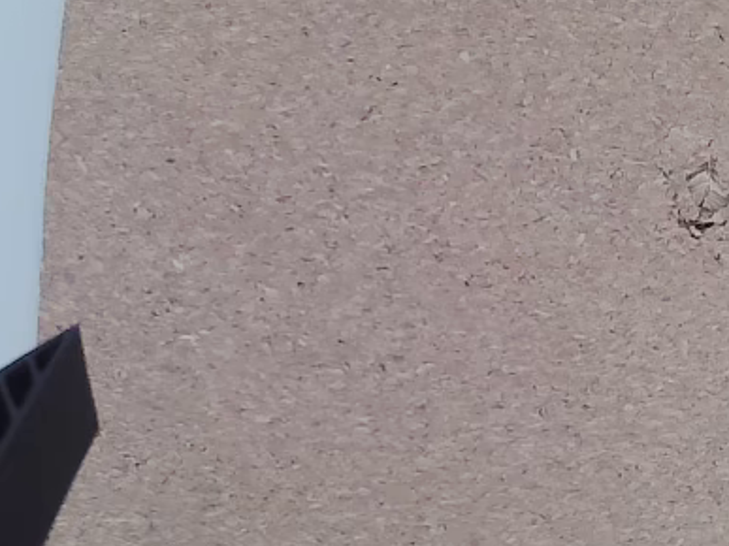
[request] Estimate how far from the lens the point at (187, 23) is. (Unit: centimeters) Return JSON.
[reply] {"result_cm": 18.2}
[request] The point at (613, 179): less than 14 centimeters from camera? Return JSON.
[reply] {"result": false}
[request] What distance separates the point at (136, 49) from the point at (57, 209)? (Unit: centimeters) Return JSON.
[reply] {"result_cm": 3.3}
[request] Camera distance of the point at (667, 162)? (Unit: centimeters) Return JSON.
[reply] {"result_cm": 18.3}
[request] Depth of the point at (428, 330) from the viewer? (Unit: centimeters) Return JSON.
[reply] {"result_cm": 18.5}
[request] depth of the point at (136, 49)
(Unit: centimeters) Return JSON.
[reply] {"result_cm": 18.2}
